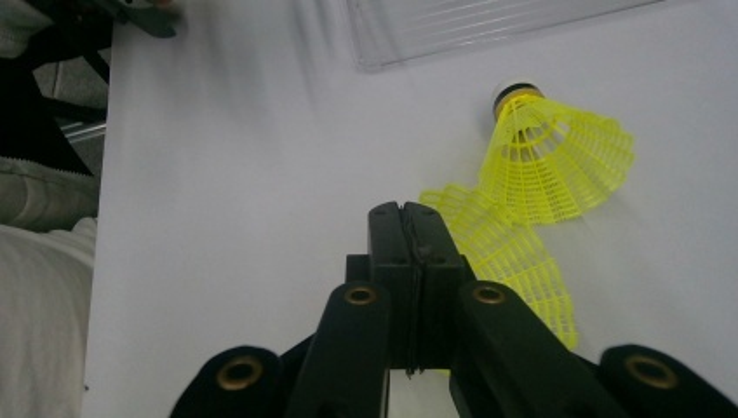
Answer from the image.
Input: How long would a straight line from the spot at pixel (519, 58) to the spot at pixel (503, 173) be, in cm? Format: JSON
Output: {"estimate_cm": 9.9}
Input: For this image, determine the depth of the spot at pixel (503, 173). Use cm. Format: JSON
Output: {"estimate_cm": 19.5}
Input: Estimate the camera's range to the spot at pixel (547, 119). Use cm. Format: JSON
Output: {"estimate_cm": 17.5}
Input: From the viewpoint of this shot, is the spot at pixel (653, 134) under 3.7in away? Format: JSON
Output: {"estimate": false}
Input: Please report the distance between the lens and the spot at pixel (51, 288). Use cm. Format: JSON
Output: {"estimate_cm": 20.7}
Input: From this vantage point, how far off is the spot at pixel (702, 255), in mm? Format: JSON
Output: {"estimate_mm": 174}
